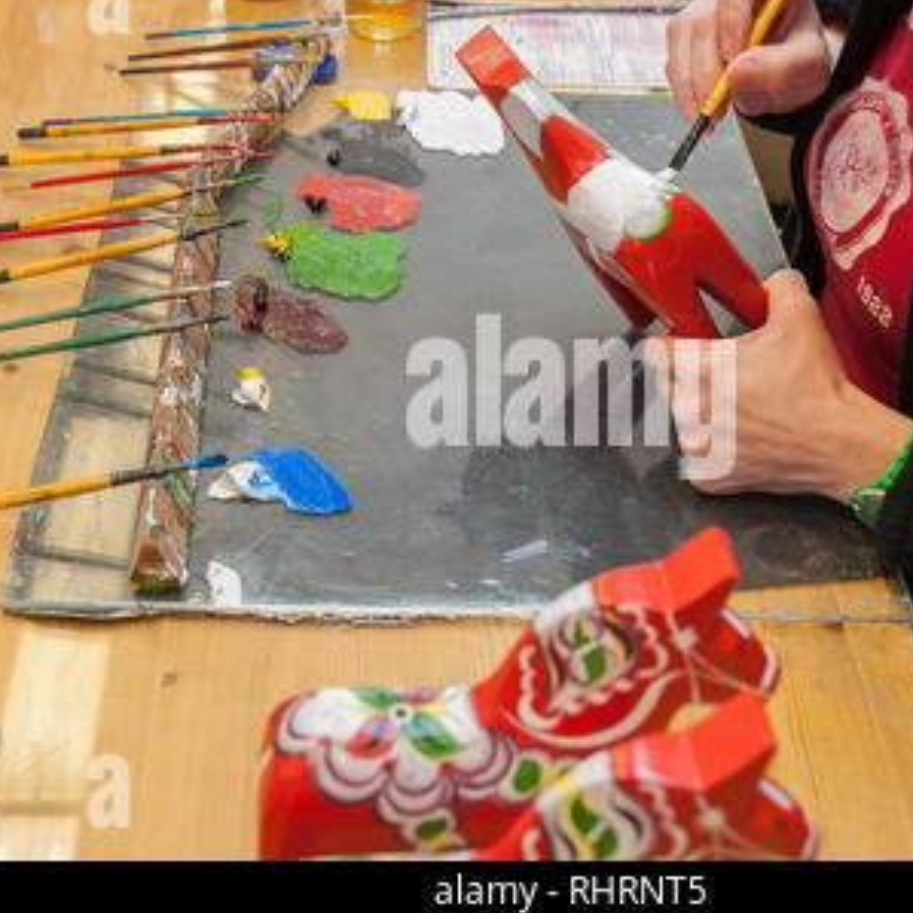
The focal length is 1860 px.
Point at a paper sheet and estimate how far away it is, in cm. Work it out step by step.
Location: (563, 50)
Endpoints: (429, 47), (664, 50)
Apparent size = sqrt((664 - 429)**2 + (50 - 47)**2) = 235 px
True size ~ 16.4 cm
Distance = focal length * true size / apparent size = 1860 * 16.4 / 235 = 129.8 cm
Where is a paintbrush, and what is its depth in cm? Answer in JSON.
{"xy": [102, 209], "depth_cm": 107.7}
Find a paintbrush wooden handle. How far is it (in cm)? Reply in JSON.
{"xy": [71, 343], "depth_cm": 98.0}
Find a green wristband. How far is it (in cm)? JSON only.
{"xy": [883, 483], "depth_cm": 91.8}
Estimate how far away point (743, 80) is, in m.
1.03
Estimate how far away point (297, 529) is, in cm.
91.3
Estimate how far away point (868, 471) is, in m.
0.93
